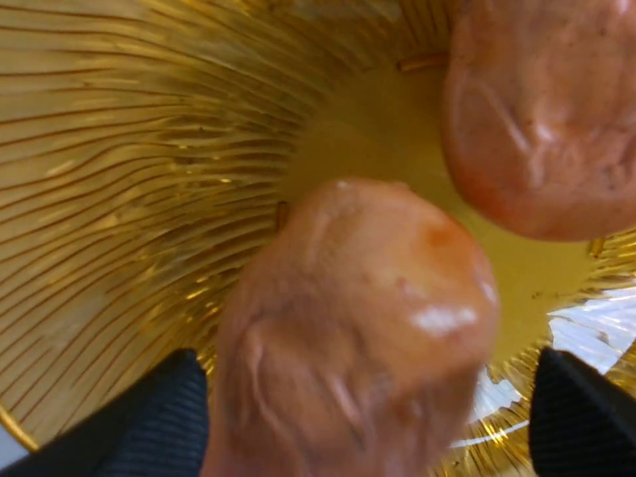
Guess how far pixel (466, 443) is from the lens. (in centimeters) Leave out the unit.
20.0

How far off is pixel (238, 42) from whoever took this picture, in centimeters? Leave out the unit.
14.1

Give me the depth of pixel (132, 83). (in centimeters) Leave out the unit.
13.6

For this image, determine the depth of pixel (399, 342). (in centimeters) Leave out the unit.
12.3

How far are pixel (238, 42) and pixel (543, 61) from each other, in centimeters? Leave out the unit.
6.8

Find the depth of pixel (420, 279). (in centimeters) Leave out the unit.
12.8

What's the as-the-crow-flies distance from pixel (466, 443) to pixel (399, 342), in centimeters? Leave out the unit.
9.7

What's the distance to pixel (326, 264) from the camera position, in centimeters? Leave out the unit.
12.7

